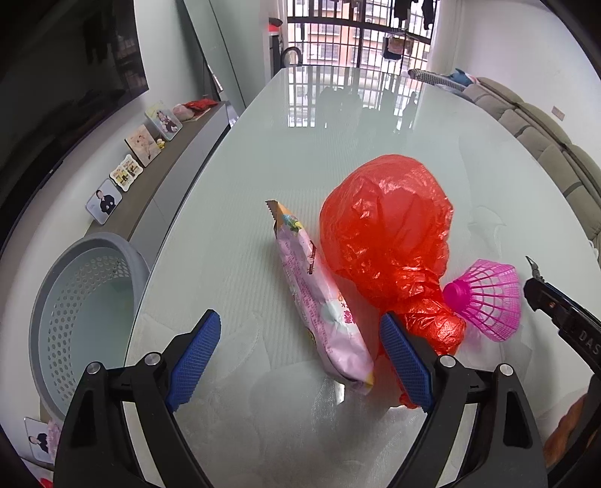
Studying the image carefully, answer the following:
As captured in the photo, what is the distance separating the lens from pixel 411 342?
8.2 cm

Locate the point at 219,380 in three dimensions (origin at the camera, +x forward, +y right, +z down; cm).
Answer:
(12.6, -5.2, 8.4)

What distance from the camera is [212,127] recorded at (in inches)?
49.94

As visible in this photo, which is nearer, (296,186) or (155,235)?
(296,186)

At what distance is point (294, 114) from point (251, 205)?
0.237 metres

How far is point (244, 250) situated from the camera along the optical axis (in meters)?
0.185

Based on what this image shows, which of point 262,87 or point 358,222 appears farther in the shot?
point 262,87

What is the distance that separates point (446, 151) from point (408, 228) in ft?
1.026

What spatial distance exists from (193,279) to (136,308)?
0.072 metres

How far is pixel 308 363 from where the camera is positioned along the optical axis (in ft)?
0.440

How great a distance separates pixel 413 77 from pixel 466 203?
3052mm

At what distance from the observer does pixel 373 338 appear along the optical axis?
14.2 cm

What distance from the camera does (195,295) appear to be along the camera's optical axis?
16.1 cm

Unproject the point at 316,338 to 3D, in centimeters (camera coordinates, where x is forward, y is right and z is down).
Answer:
(12.3, 0.9, 5.0)

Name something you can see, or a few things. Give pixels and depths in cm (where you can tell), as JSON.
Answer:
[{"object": "glass table", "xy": [338, 158]}, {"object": "tied red plastic bag", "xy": [387, 237], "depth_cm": 11.0}, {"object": "grey perforated waste basket", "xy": [83, 312]}, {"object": "pink shuttlecock", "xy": [488, 297], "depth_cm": 11.0}, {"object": "pink snack wrapper", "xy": [319, 297], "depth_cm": 12.7}]

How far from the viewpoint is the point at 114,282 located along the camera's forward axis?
28.5 centimetres

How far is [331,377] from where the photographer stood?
0.422ft

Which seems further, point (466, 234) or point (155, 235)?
point (155, 235)
